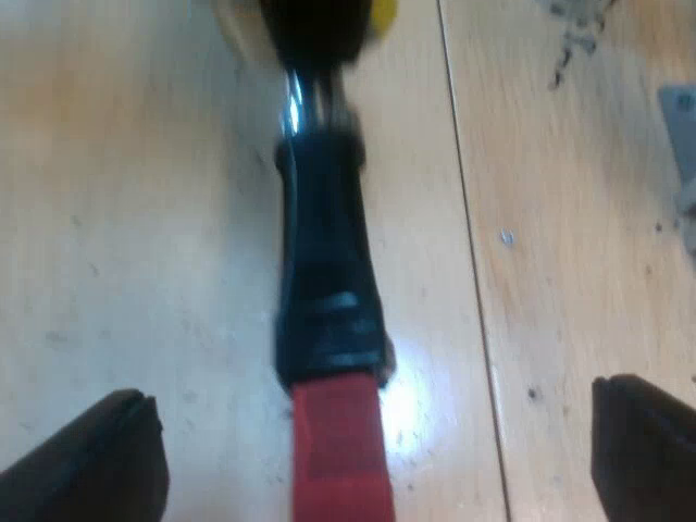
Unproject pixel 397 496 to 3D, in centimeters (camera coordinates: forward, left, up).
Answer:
(26.3, -1.6, -8.7)

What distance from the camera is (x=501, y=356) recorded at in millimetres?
280

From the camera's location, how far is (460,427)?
0.891ft

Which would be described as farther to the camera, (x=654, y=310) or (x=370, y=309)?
(x=654, y=310)

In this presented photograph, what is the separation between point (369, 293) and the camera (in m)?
0.149

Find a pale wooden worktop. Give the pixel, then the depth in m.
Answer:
(131, 218), 0.297 m

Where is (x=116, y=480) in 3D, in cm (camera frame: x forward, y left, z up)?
(10.0, 3.6, -3.1)

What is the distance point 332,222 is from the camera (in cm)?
15.6

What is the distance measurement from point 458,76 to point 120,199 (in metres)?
0.170

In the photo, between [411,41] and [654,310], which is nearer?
[654,310]

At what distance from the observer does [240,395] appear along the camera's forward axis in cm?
27.4

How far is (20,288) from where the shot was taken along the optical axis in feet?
0.939

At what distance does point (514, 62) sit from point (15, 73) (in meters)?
0.241

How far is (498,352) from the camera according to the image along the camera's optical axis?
28.1cm

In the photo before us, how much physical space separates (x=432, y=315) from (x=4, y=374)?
0.180m

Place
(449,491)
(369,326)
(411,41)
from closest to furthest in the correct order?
(369,326) < (449,491) < (411,41)

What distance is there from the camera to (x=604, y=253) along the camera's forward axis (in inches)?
11.60

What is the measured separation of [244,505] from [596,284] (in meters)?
0.175

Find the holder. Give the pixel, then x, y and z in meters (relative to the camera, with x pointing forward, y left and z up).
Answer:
(326, 272), at (0.150, 0.007, 0.001)
